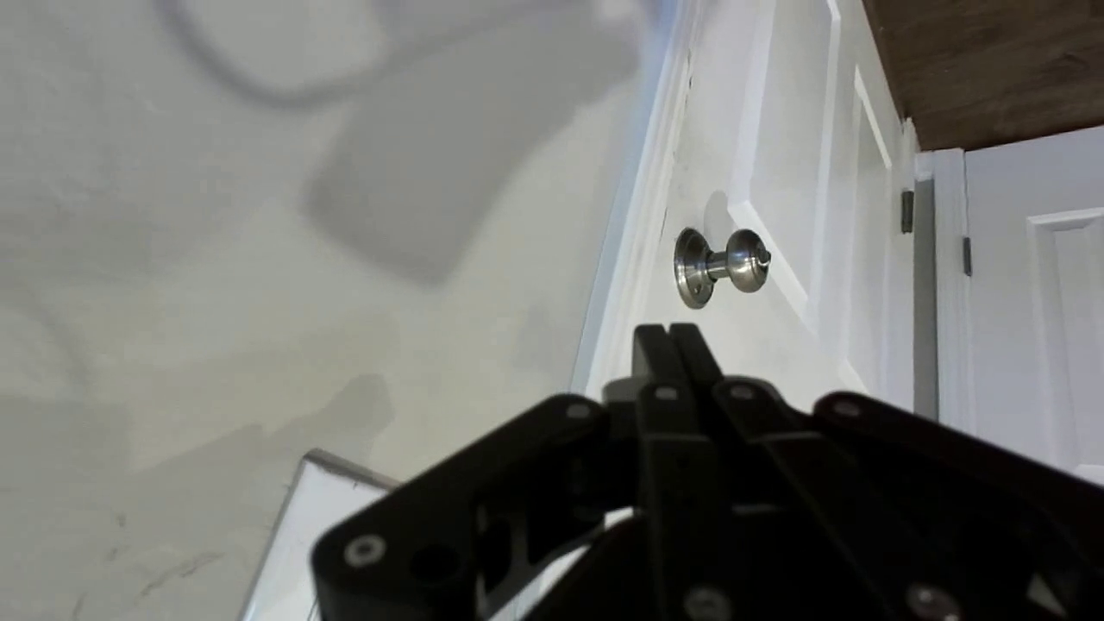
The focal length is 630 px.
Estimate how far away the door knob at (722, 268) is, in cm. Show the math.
Physical span ≈ 7.8 cm
Opposite edges: (674, 268), (768, 268)
Span in pixels = 768 - 674 = 94 px
Depth = focal length · physical span / span in pixels = 630 · 7.8 / 94 = 52.3 cm
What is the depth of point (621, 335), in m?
0.41
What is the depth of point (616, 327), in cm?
40.6
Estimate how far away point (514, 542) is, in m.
0.11
